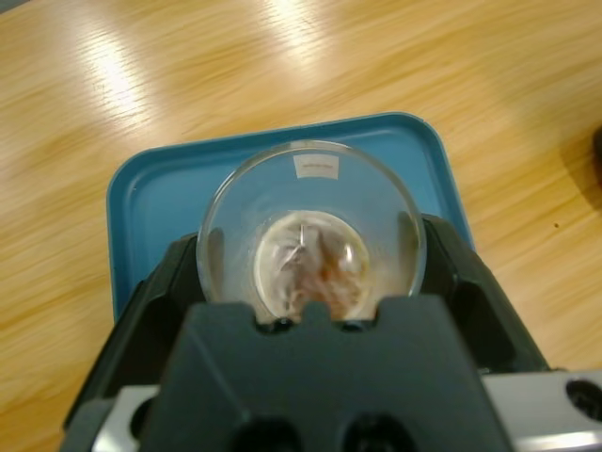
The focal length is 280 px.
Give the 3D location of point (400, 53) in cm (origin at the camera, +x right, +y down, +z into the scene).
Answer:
(7.8, -16.0, 23.3)

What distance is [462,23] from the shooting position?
24.1 centimetres

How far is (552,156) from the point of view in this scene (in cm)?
22.1

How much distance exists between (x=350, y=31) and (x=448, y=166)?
144mm

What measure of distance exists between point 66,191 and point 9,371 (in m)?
0.13

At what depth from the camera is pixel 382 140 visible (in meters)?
0.21

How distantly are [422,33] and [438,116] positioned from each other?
0.262ft

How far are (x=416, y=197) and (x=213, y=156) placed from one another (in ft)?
0.51

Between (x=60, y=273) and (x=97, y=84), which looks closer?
(x=60, y=273)

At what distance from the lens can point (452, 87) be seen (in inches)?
9.03

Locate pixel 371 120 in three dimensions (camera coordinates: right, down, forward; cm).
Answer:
(4.8, -9.3, 20.9)

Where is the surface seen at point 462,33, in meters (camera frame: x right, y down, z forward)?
(0.135, -0.183, 0.240)

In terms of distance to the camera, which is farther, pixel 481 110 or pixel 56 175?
pixel 481 110

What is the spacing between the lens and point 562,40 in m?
0.24

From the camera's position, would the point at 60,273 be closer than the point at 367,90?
Yes

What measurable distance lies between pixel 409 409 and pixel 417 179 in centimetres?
19.7

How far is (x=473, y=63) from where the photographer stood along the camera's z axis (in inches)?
9.22

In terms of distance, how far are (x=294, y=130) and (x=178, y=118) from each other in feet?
0.30

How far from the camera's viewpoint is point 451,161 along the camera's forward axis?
21.8cm

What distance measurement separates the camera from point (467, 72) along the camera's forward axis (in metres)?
0.23

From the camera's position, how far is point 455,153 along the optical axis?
0.22 m
